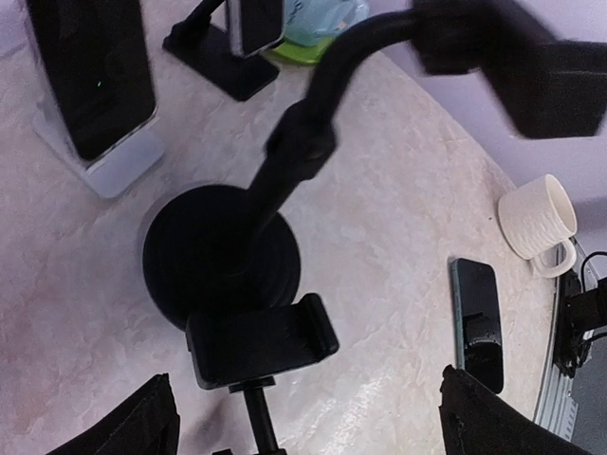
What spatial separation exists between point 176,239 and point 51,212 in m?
0.098

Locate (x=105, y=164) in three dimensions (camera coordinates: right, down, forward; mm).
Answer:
(-146, -47, 214)

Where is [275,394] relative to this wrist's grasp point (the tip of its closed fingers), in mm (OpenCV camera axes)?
(-21, 63, 114)

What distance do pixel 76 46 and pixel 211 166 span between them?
145 millimetres

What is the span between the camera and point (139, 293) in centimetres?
19.9

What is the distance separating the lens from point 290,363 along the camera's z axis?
159 millimetres

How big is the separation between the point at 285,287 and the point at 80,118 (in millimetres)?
173

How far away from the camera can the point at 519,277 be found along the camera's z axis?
0.385 m

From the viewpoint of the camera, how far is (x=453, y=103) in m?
0.530

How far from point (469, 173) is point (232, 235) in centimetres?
36.3

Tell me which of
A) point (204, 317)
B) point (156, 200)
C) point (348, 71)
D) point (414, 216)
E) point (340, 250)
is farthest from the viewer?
point (414, 216)

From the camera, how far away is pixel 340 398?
22.5 centimetres

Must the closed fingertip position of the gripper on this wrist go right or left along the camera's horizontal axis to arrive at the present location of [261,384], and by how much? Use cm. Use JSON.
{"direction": "left", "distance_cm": 2.4}

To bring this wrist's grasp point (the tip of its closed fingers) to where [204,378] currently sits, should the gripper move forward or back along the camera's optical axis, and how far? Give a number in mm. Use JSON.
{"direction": "forward", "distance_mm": 46}

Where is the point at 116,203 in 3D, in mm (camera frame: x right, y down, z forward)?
(-135, -18, 214)

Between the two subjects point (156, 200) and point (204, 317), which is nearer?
point (204, 317)

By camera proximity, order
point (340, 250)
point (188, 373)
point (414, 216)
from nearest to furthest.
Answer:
1. point (188, 373)
2. point (340, 250)
3. point (414, 216)

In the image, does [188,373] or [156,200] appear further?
[156,200]

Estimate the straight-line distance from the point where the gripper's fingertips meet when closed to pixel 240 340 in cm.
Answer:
6.9

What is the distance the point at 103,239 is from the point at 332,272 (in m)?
0.175

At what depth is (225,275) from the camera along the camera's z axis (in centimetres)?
21.3

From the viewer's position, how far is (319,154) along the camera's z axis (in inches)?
4.39

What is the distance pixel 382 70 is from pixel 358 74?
5.9 cm

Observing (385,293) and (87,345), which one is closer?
(87,345)

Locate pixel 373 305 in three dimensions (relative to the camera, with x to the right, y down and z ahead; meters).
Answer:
(0.057, 0.064, 0.270)

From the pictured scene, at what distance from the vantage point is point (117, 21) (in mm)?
143

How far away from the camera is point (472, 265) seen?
0.330 m
